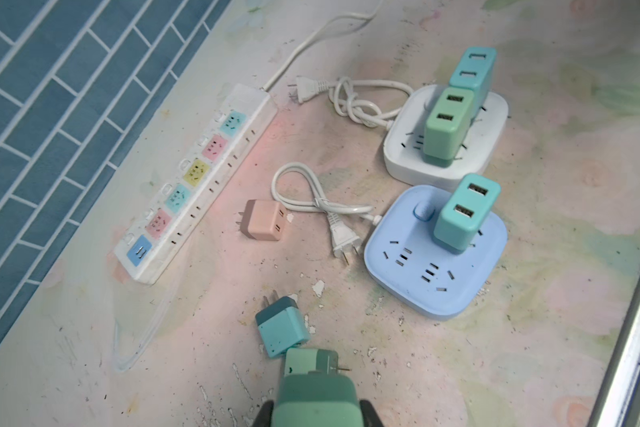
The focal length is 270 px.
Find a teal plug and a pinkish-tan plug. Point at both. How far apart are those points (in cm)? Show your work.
Teal plug: at (282, 333), depth: about 25.6 cm
Pinkish-tan plug: at (263, 220), depth: about 30.8 cm
Difference across the image: about 10.8 cm
Depth difference = 30.8 - 25.6 = 5.2 cm
Distance = sqrt(difference across the image^2 + depth difference^2) = sqrt(10.8^2 + 5.2^2) = 12.0 cm
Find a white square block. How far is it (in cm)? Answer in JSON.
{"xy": [402, 168], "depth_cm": 27.1}
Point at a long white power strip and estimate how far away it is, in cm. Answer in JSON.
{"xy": [247, 106], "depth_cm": 37.5}
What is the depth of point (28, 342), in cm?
43.2
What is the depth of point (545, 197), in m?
0.241
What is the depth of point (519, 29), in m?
0.306
